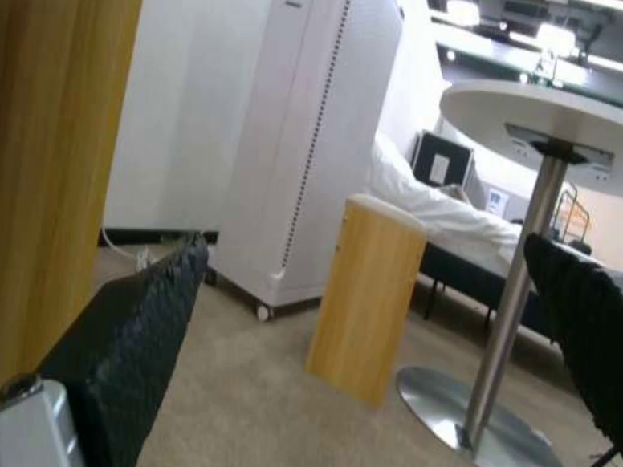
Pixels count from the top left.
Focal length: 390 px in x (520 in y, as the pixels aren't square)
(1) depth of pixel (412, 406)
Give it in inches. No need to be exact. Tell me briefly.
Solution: Roughly 43 inches from the viewpoint.
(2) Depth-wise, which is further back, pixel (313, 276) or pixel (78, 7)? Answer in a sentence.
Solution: Pixel (313, 276) is further away.
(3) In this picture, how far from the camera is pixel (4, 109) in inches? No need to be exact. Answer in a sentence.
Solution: That's 23 inches.
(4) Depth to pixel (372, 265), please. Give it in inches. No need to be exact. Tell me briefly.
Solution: Looks like 41 inches.
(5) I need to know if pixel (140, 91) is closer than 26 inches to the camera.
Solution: No.
